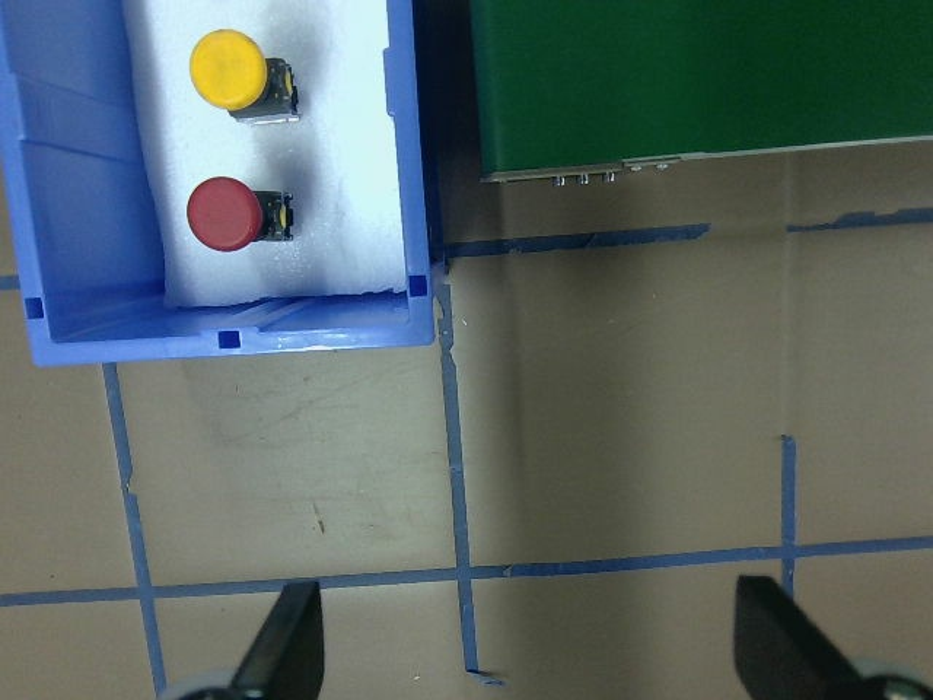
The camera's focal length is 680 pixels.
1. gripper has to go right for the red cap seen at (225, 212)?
No
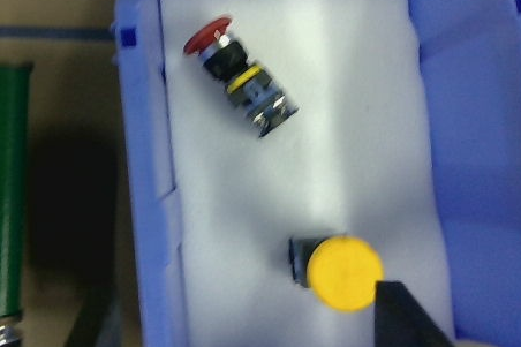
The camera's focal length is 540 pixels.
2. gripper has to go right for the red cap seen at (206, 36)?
No
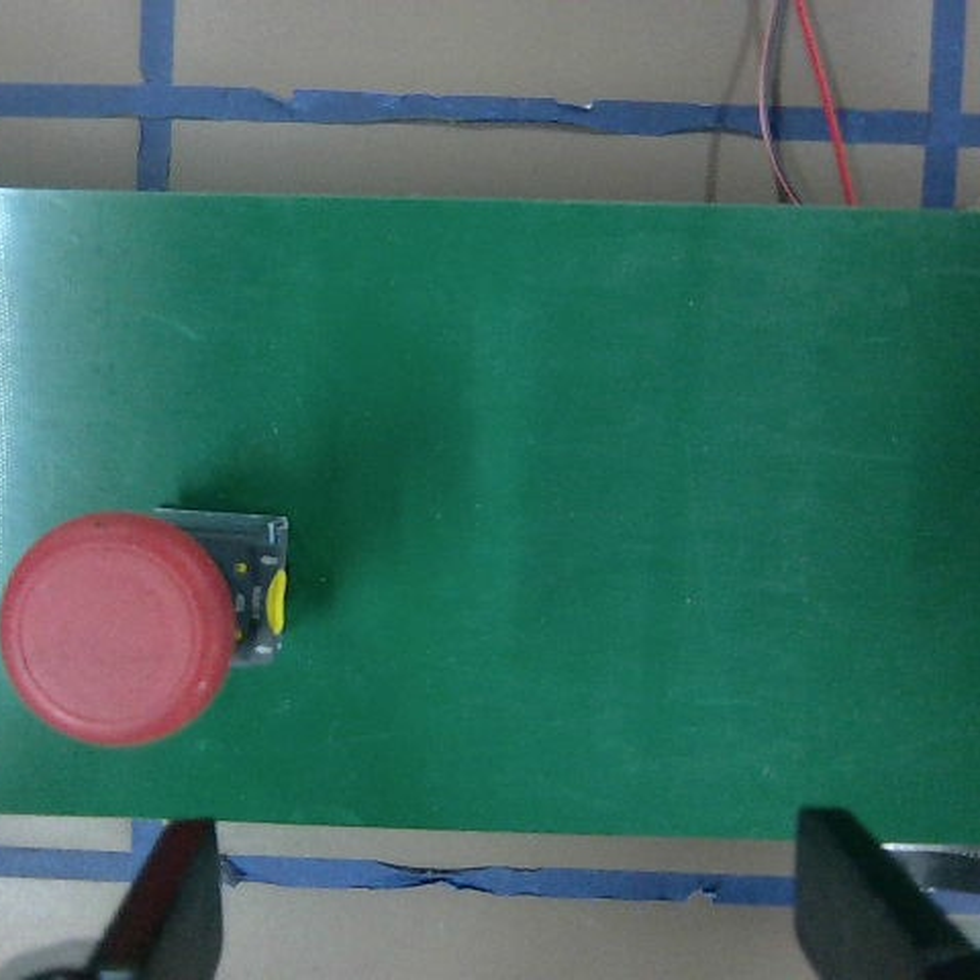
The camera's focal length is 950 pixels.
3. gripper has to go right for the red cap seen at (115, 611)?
No
